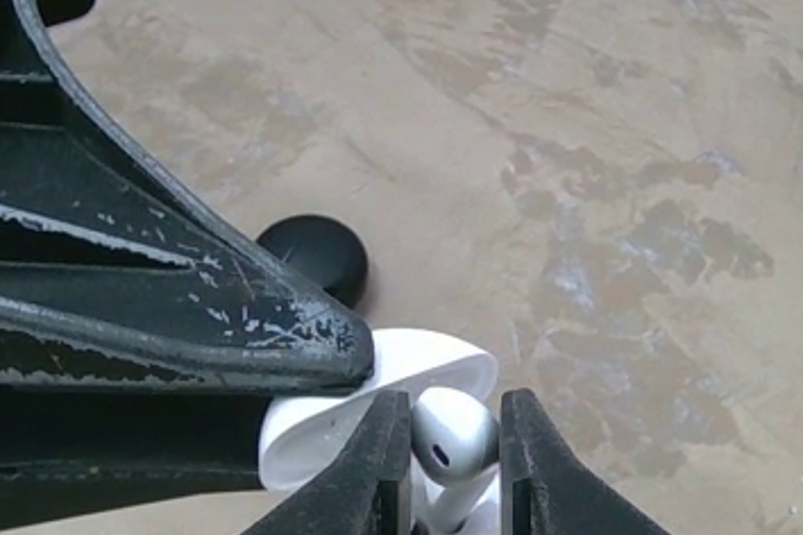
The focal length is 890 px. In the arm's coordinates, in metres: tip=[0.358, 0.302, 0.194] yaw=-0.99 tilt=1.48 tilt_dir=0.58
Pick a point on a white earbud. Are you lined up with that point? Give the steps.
White earbud: at (452, 427)
Where the gripper would land if lowered straight down: (457, 410)
Offset right in the image: about 0.000 m
Offset up in the image: about -0.006 m
Image right, in the arm's axes = (cos(yaw), sin(yaw)) = (cos(-0.99), sin(-0.99)) = (0.549, -0.836)
Image up, in the arm's axes = (-sin(yaw), cos(yaw)) = (0.836, 0.549)
Move = offset right * image right + offset up * image up = 0.000 * (0.549, -0.836) + (-0.006) * (0.836, 0.549) = (-0.005, -0.003) m
Target = tip + move = (0.358, 0.302) + (-0.005, -0.003) = (0.353, 0.299) m
Distance to move = sqrt((-0.005)^2 + (-0.003)^2) = 0.006 m
Lined up (within 0.02 m)? 0.006 < 0.02, so yes
